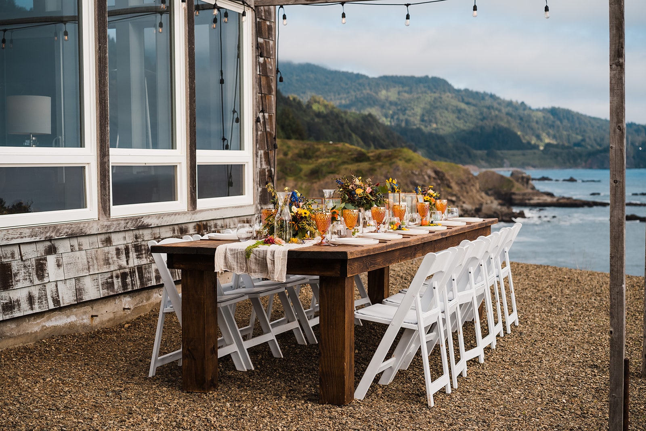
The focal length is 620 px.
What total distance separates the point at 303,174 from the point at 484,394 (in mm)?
34253

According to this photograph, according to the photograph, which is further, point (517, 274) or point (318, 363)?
point (517, 274)

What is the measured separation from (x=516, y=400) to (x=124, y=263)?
3386 millimetres

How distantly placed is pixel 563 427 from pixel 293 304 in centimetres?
210

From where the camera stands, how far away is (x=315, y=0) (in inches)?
242

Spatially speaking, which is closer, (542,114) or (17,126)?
(17,126)

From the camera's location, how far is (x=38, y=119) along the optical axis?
182 inches

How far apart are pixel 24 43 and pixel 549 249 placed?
3713 centimetres

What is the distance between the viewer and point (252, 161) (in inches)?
271

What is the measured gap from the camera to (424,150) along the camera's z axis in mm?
44719

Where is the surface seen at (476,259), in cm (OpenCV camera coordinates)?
(104, 30, 415)

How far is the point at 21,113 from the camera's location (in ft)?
14.9

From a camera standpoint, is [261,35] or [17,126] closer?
[17,126]

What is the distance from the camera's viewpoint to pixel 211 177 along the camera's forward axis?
6340 mm

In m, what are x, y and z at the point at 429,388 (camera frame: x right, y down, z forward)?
(0.60, 0.97, 3.45)

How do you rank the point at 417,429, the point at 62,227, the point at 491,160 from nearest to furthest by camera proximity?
the point at 417,429, the point at 62,227, the point at 491,160

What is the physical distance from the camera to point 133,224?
5.33m

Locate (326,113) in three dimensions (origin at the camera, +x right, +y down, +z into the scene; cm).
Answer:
(26, -766, 4619)

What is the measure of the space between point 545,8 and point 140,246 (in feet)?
13.9

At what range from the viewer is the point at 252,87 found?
6863 millimetres

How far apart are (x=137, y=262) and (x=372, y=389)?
8.86ft

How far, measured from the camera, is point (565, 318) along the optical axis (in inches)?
232

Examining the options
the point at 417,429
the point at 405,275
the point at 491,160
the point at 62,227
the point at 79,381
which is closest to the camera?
the point at 417,429
